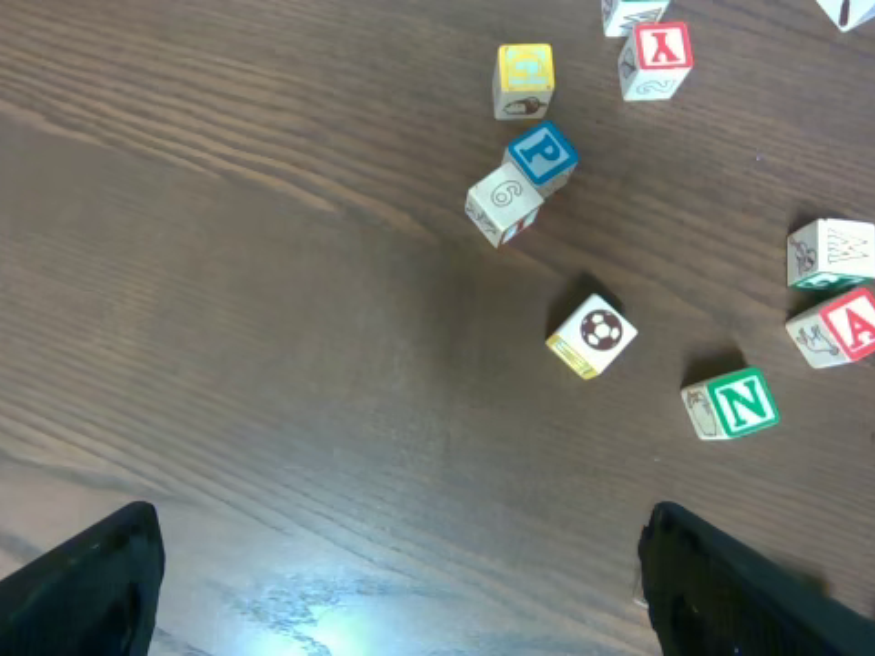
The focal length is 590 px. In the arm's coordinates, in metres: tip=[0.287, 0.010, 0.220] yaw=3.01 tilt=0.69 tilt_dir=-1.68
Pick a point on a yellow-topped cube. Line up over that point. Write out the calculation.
Yellow-topped cube: at (524, 75)
Going straight down, the gripper lands at: (399, 489)
Error right in the picture: about 0.070 m
Error up in the picture: about 0.229 m
Picture right, in the arm's axes = (cos(yaw), sin(yaw)) = (cos(3.01), sin(3.01)) = (-0.991, 0.131)
Picture up, in the arm's axes = (-sin(yaw), cos(yaw)) = (-0.131, -0.991)
Move = error right * picture right + error up * picture up = 0.070 * (-0.991, 0.131) + 0.229 * (-0.131, -0.991) = (-0.099, -0.218) m
Target = tip + move = (0.287, 0.010) + (-0.099, -0.218) = (0.188, -0.208) m
Distance to move = sqrt((-0.099)^2 + (-0.218)^2) = 0.239 m
Lined up to begin with (within 0.02 m)? 0.239 >= 0.02, so no
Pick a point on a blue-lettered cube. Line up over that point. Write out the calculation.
Blue-lettered cube: at (540, 152)
Going straight down, the gripper lands at: (399, 489)
Error right in the picture: about 0.077 m
Error up in the picture: about 0.181 m
Picture right, in the arm's axes = (cos(yaw), sin(yaw)) = (cos(3.01), sin(3.01)) = (-0.991, 0.131)
Picture up, in the arm's axes = (-sin(yaw), cos(yaw)) = (-0.131, -0.991)
Move = error right * picture right + error up * picture up = 0.077 * (-0.991, 0.131) + 0.181 * (-0.131, -0.991) = (-0.100, -0.169) m
Target = tip + move = (0.287, 0.010) + (-0.100, -0.169) = (0.187, -0.159) m
Distance to move = sqrt((-0.100)^2 + (-0.169)^2) = 0.196 m
Lined up to begin with (within 0.02 m)? 0.196 >= 0.02, so no
